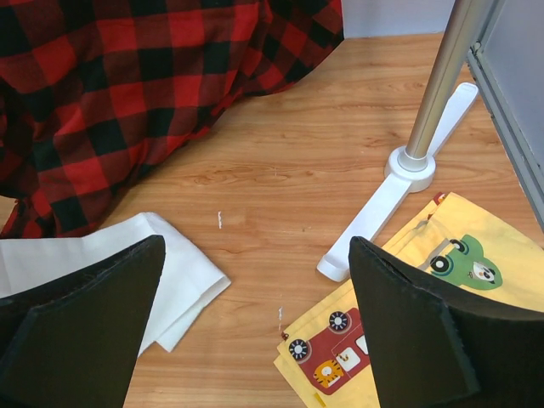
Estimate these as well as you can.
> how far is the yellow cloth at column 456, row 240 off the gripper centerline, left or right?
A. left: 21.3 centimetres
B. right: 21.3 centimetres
B. right: 21.3 centimetres
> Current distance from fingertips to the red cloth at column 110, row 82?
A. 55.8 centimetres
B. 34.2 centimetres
B. 34.2 centimetres
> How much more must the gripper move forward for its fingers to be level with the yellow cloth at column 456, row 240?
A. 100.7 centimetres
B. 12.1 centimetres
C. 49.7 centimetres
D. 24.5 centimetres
B. 12.1 centimetres
